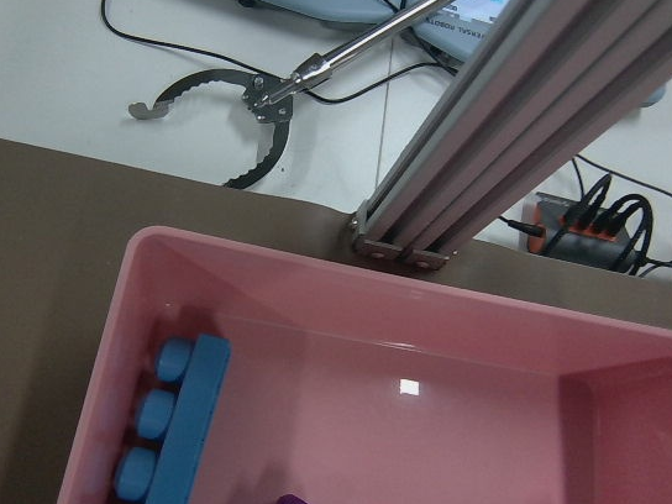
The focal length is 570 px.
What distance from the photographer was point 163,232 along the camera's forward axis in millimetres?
266

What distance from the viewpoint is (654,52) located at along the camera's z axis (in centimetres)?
20.5

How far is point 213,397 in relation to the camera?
0.312m

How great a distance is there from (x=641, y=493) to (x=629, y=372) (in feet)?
0.237

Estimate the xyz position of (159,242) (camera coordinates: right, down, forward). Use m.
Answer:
(-0.084, -0.004, 0.272)

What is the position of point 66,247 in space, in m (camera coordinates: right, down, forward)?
(-0.168, -0.003, 0.352)

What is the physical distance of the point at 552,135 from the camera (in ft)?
0.836

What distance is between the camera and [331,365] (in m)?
0.365

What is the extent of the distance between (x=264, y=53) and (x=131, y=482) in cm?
42.3

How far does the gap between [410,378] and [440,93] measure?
0.344 meters

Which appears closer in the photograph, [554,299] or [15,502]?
[15,502]

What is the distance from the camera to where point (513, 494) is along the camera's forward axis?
36.5 centimetres

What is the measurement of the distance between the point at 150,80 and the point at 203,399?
0.341m

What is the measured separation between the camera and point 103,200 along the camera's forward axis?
0.368m

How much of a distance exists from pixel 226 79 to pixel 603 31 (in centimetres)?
39.6

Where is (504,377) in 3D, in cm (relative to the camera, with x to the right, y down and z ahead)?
(11.4, 8.5, 39.2)

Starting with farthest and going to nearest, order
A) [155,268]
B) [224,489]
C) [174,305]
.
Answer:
1. [174,305]
2. [224,489]
3. [155,268]

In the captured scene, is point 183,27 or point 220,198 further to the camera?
point 183,27

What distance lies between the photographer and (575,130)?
9.78 inches

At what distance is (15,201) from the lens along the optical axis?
0.354m

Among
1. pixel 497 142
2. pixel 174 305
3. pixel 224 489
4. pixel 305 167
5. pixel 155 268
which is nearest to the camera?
pixel 497 142

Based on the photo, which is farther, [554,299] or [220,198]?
[554,299]

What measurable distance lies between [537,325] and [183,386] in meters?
0.197
